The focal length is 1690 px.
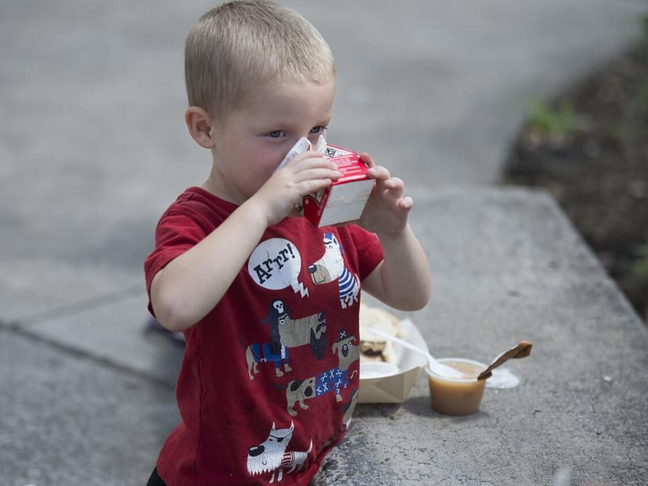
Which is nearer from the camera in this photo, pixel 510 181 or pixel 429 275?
pixel 429 275

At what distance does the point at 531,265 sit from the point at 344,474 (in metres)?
2.99

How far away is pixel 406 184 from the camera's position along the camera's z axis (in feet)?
33.8

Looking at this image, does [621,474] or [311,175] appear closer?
[311,175]

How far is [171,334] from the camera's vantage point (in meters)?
8.34

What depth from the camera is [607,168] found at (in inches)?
440

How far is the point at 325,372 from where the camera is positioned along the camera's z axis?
14.0 feet

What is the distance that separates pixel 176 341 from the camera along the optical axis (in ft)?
27.2

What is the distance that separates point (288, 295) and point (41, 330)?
4609mm

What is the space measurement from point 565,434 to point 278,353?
1245mm

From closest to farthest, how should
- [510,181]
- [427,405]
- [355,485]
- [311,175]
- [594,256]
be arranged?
[311,175] → [355,485] → [427,405] → [594,256] → [510,181]

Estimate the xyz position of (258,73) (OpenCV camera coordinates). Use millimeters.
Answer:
(-145, -375, 3727)

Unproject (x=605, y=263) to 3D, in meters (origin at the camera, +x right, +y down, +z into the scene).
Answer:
(1.56, 0.11, 9.35)

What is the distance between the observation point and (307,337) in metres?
4.14

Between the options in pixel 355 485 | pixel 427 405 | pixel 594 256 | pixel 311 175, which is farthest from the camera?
pixel 594 256

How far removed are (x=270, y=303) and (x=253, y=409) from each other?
0.84ft

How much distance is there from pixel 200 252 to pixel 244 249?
0.31 feet

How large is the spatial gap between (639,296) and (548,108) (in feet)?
15.2

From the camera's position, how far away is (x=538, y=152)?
11.7 metres

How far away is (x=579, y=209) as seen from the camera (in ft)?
33.9

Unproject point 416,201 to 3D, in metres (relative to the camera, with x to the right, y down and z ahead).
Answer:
(0.47, -0.21, 8.54)

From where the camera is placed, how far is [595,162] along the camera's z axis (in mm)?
11356

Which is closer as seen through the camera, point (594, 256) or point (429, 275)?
point (429, 275)
